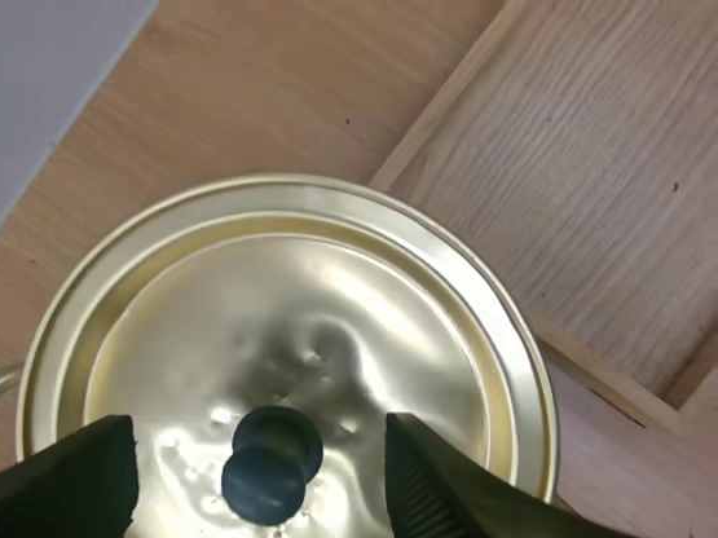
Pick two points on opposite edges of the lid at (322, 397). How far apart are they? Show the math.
Actual size ≈ 15.1 cm
Edges: (21, 397), (551, 397)
Size in pixels = 551 − 21 = 530 px
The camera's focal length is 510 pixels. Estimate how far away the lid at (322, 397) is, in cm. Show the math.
Depth = focal length × actual size / size in pixels = 510 × 15.1 / 530 = 14.5 cm
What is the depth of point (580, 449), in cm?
22.0
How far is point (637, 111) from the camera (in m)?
0.216
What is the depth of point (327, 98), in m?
0.239
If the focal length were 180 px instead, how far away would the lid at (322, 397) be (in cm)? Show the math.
Depth = focal length × actual size / size in pixels = 180 × 15.1 / 530 = 5.1 cm
